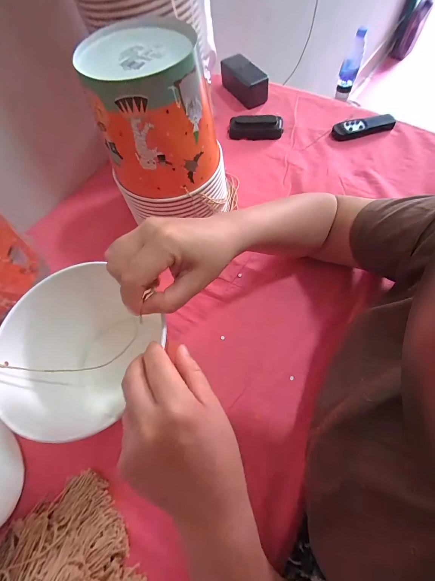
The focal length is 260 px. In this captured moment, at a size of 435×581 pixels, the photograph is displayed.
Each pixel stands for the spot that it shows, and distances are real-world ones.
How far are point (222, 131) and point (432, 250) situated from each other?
479 mm

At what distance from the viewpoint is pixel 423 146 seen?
49.3 cm

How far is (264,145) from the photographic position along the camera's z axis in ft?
1.72

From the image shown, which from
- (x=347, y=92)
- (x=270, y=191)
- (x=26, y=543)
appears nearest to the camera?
(x=26, y=543)

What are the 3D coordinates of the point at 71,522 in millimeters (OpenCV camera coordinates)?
(-151, 241, 274)

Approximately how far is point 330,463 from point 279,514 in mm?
83

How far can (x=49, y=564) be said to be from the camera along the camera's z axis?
0.813 ft

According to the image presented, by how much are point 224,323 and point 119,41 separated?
1.189 ft

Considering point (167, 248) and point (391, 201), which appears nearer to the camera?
point (167, 248)

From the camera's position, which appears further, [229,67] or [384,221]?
[229,67]

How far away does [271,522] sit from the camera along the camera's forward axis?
0.26 meters

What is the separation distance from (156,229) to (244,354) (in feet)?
0.72

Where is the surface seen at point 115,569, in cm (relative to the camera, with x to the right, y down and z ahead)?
(-10.2, 27.7, 26.2)

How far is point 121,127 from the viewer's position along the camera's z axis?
284mm

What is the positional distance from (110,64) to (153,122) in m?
0.08

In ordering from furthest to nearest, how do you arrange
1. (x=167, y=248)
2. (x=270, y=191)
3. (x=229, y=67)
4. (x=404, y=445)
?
(x=229, y=67) → (x=270, y=191) → (x=404, y=445) → (x=167, y=248)

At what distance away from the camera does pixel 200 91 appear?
0.950ft

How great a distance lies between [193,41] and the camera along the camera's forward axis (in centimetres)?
28.4

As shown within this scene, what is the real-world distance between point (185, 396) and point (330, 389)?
0.20m

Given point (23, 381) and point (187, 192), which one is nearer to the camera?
point (23, 381)

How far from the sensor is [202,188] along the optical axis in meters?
0.36

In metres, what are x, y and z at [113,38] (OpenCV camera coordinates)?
(-0.122, -0.297, 0.311)

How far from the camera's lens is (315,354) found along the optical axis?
339 millimetres
